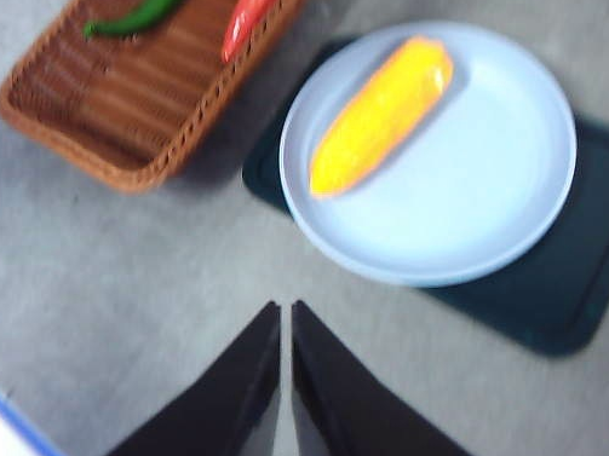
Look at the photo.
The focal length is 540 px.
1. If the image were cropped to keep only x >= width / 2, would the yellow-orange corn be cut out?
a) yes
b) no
b)
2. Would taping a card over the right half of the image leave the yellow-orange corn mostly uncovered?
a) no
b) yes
a)
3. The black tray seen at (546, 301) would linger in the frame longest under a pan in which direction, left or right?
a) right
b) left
a)
